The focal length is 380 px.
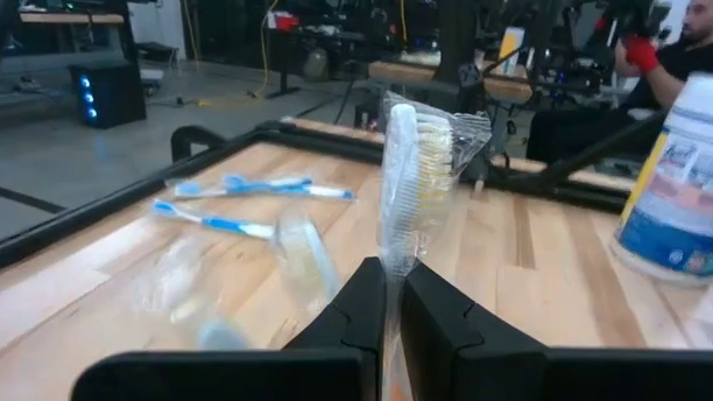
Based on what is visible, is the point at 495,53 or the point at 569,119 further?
the point at 495,53

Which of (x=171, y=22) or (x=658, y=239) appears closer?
(x=658, y=239)

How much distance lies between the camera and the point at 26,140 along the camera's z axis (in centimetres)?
281.4

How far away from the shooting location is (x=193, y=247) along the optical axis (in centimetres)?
40.7

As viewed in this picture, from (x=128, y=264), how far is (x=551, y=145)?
7.156 feet

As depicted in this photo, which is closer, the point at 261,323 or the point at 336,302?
the point at 336,302

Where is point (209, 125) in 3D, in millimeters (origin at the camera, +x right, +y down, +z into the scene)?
(-1344, -684, 3450)

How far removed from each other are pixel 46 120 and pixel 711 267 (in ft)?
13.750

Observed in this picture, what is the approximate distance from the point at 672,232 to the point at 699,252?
2.9 centimetres

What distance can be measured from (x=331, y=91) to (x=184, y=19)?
2.176 metres

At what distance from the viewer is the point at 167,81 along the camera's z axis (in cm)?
476.2

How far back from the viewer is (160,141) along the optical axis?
302.0 centimetres

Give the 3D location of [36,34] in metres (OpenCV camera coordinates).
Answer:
(-2.433, -1.262, 2.876)

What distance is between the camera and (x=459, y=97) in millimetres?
558

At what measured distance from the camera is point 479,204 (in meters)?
0.566

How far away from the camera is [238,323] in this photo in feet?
1.041

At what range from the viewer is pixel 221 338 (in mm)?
301
